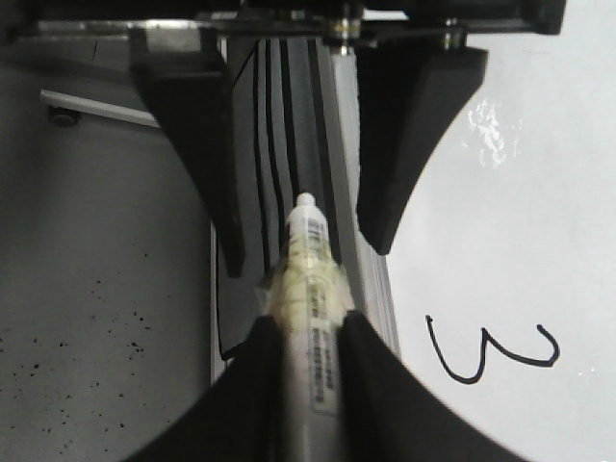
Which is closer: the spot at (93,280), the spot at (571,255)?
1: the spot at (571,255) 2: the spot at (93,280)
1: the spot at (571,255)
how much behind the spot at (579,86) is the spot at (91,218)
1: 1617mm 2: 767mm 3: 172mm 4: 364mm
2: 767mm
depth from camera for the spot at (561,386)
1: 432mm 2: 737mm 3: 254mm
3: 254mm
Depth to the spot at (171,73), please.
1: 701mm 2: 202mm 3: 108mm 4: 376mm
3: 108mm
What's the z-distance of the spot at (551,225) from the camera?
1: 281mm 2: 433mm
1: 281mm
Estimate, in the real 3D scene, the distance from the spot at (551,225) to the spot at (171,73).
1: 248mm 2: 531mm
1: 248mm
